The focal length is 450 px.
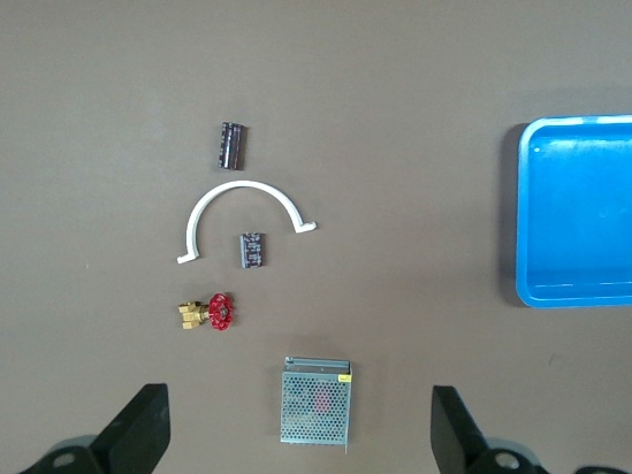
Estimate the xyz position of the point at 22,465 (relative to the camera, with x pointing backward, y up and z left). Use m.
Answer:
(-0.700, -0.357, 0.458)

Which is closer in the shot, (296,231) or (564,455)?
(296,231)

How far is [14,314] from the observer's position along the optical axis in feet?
2.202

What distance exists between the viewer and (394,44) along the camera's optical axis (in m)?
0.608

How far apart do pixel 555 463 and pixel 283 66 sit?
0.726 metres

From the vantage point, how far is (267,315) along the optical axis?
0.662 metres

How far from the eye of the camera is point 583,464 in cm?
67.8

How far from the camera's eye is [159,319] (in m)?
0.667

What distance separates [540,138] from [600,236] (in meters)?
0.169

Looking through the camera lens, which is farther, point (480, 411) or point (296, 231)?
point (480, 411)

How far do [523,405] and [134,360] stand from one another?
596mm

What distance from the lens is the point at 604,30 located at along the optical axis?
0.599 m

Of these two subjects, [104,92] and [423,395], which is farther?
[423,395]

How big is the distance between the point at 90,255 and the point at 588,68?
75.7 cm

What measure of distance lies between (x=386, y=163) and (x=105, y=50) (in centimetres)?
41.8

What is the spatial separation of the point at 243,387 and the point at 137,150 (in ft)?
1.249

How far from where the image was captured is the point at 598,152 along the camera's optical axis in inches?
24.28

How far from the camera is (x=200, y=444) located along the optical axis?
69.0 cm

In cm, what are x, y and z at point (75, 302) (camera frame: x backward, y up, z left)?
(-66.7, -9.7, 35.7)

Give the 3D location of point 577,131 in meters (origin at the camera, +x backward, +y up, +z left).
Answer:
(-0.601, 0.145, -0.360)

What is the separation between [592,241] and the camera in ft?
2.073
